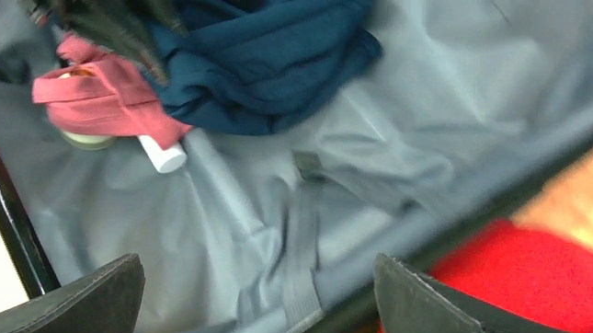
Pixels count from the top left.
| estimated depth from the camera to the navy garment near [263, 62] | 30.1 centimetres |
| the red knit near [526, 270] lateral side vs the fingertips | right |
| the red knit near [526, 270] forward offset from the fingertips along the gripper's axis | 3.2 centimetres |
